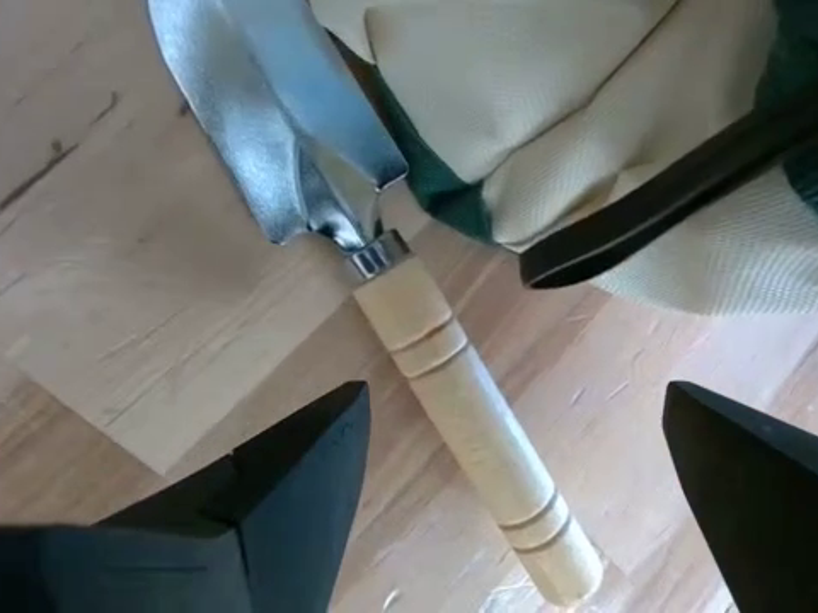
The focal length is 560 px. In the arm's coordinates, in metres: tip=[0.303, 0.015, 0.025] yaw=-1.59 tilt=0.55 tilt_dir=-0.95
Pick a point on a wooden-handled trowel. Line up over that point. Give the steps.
Wooden-handled trowel: at (278, 103)
Where the gripper would land: (474, 381)
Gap right in the picture ≈ -0.044 m
Gap up in the picture ≈ 0.060 m
Picture right, in the arm's axes = (cos(yaw), sin(yaw)) = (cos(-1.59), sin(-1.59)) = (-0.019, -1.000)
Picture up, in the arm's axes = (-sin(yaw), cos(yaw)) = (1.000, -0.019)
Move = gap right × picture right + gap up × picture up = -0.044 × (-0.019, -1.000) + 0.060 × (1.000, -0.019) = (0.061, 0.043) m
New position = tip + move = (0.303, 0.015) + (0.061, 0.043) = (0.364, 0.058) m
Length of the move = √(0.061² + 0.043²) = 0.075 m
Lined up to begin with (within 0.02 m)? 0.075 ≥ 0.02, so no
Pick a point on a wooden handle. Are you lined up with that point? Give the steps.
Wooden handle: at (403, 303)
Where the gripper would land: (474, 381)
Gap right in the picture ≈ -0.017 m
Gap up in the picture ≈ 0.019 m
Picture right, in the arm's axes = (cos(yaw), sin(yaw)) = (cos(-1.59), sin(-1.59)) = (-0.019, -1.000)
Picture up, in the arm's axes = (-sin(yaw), cos(yaw)) = (1.000, -0.019)
Move = gap right × picture right + gap up × picture up = -0.017 × (-0.019, -1.000) + 0.019 × (1.000, -0.019) = (0.019, 0.017) m
New position = tip + move = (0.303, 0.015) + (0.019, 0.017) = (0.322, 0.032) m
Length of the move = √(0.019² + 0.017²) = 0.025 m
Lined up (within 0.02 m)? 0.025 ≥ 0.02, so no
